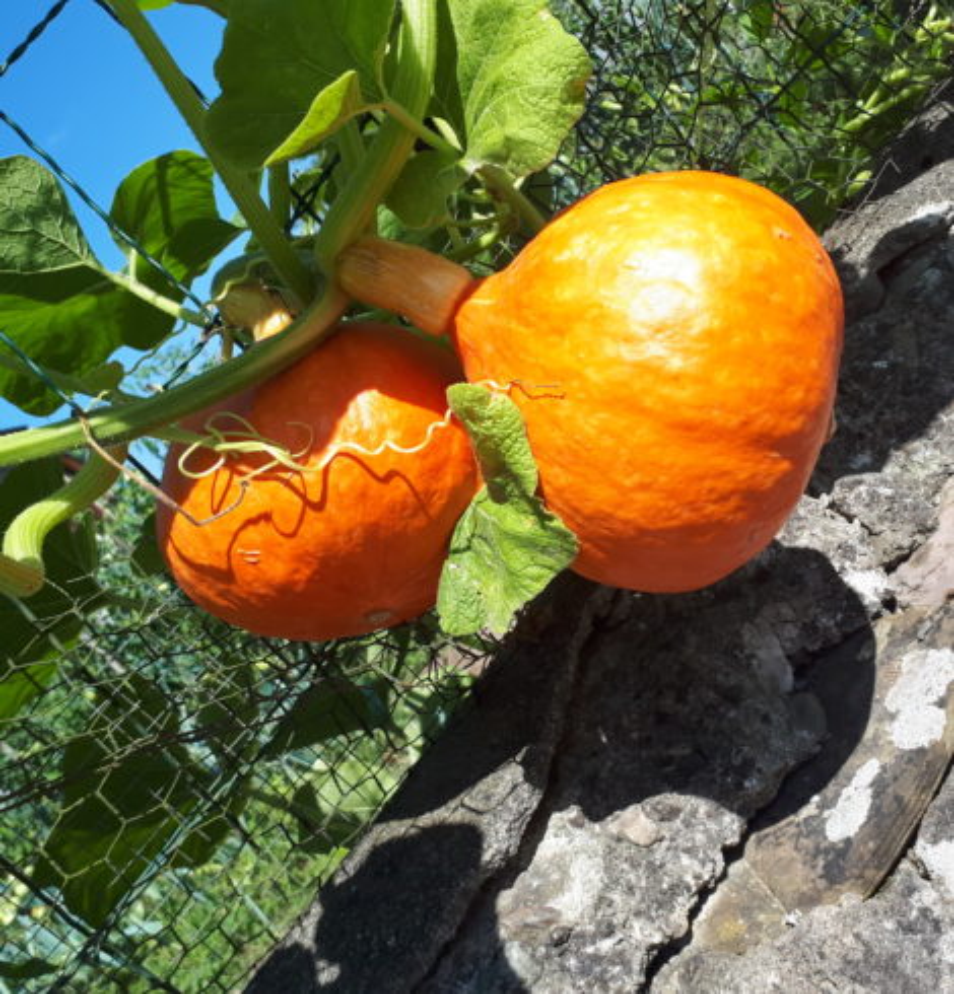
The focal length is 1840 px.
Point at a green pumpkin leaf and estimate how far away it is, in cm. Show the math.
Location: (498, 524)
Edges: (498, 633), (502, 394)
Span in pixels = √((502 − 498)² + (633 − 394)²) = 239 px
Actual span ≈ 10.9 cm
Depth = focal length × actual span ÷ span in pixels = 1840 × 10.9 ÷ 239 = 83.9 cm
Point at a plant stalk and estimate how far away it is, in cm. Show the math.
Location: (155, 299)
Edges: (100, 270), (206, 323)
Span in pixels = √((206 − 100)² + (323 − 270)²) = 119 px
Actual span ≈ 6.3 cm
Depth = focal length × actual span ÷ span in pixels = 1840 × 6.3 ÷ 119 = 97.4 cm
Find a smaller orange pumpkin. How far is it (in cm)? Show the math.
Location: (327, 493)
Edges: (210, 611), (453, 360)
Span in pixels = √((453 − 210)² + (611 − 360)²) = 349 px
Actual span ≈ 16.7 cm
Depth = focal length × actual span ÷ span in pixels = 1840 × 16.7 ÷ 349 = 88.0 cm
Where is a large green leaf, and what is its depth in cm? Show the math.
Location: (122, 802)
Edges: (82, 917), (161, 690)
Span in pixels = √((161 − 82)² + (917 − 690)²) = 240 px
Actual span ≈ 14.0 cm
Depth = focal length × actual span ÷ span in pixels = 1840 × 14.0 ÷ 240 = 107.3 cm
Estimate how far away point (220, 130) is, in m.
0.845
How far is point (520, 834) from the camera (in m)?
0.890
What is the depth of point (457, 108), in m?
0.892
